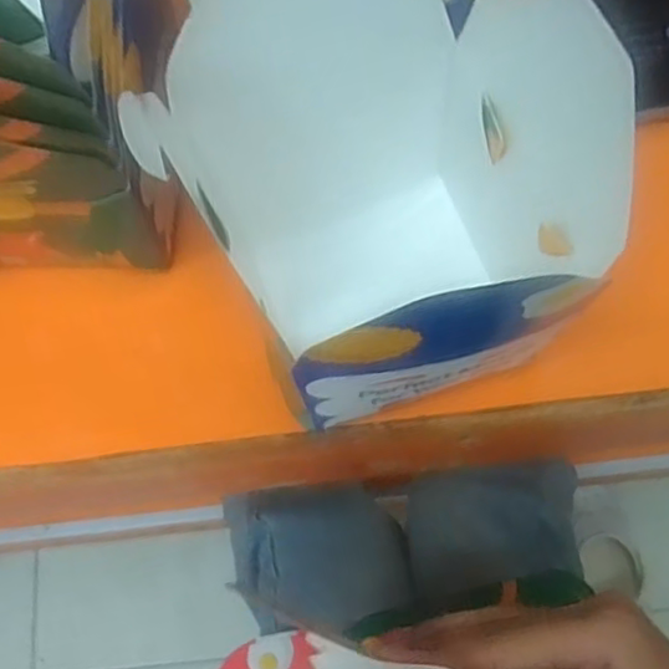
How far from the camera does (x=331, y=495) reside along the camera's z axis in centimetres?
56.5

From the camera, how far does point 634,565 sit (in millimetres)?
965

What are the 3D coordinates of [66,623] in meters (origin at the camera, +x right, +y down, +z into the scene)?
(-0.371, 0.410, 1.041)

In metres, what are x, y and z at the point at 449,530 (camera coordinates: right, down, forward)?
(0.081, 0.140, 0.518)

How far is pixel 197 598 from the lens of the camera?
106.7 centimetres

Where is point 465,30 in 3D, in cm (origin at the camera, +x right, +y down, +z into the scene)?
(4.4, -9.7, 26.7)

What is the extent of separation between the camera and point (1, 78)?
0.684ft

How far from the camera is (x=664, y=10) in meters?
0.353

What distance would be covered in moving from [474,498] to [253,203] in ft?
1.060

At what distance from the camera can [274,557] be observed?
55.2 centimetres

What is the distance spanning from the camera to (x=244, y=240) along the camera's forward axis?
1.012ft

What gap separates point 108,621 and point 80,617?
0.039m

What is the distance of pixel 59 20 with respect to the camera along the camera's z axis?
0.663 feet

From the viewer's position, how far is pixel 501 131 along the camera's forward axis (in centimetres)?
27.2
